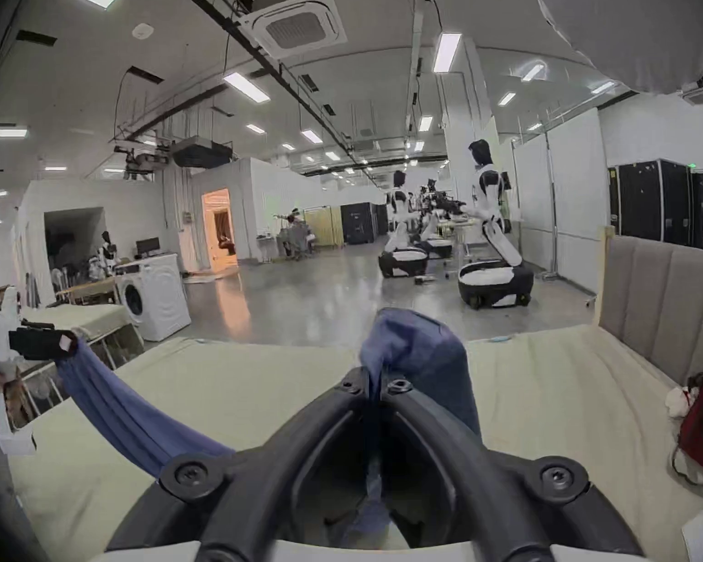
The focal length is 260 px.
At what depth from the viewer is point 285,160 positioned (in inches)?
321.73

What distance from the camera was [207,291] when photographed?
442.5cm

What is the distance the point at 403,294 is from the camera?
9.870 feet

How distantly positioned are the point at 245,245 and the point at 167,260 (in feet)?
15.66

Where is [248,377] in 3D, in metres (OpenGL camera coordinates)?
(-0.353, -0.327, -0.805)

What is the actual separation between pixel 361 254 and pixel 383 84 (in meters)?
5.14

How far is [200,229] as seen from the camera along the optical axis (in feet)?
23.30

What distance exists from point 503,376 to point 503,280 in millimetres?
1639

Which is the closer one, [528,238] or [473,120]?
[528,238]

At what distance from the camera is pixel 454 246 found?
458.8cm

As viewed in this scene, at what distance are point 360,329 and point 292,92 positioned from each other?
4.65 meters

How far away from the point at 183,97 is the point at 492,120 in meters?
6.91

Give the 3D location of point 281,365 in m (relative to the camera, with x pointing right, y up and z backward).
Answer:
(-0.249, -0.300, -0.870)

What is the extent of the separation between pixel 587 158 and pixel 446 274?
7.615 feet

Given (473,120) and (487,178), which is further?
(473,120)

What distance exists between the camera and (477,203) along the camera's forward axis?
2023 millimetres

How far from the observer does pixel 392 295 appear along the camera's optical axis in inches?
119.70

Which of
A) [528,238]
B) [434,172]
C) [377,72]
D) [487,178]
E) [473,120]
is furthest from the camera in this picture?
[434,172]

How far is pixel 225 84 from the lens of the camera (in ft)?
11.24

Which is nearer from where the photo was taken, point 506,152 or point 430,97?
point 506,152

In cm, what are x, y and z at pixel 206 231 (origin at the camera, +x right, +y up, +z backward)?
(-447.4, 141.9, -709.0)

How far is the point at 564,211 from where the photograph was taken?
210.5 cm

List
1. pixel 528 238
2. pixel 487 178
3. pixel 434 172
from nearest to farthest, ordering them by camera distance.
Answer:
1. pixel 487 178
2. pixel 528 238
3. pixel 434 172
